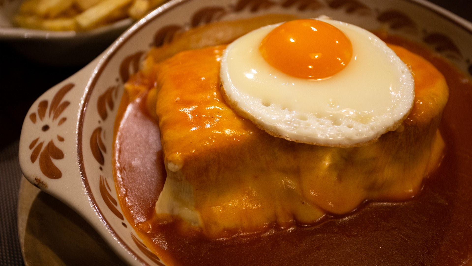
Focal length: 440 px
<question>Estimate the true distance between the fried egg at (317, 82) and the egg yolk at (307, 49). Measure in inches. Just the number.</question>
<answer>0.6</answer>
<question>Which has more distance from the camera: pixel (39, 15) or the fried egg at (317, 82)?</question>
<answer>pixel (39, 15)</answer>
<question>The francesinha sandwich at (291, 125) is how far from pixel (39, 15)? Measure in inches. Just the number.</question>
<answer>7.0</answer>
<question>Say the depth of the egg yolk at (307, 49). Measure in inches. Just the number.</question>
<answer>7.7</answer>
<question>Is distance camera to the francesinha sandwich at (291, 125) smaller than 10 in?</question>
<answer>Yes</answer>
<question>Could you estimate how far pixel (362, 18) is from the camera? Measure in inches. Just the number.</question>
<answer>10.9</answer>
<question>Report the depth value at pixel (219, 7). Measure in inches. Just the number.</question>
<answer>10.8</answer>
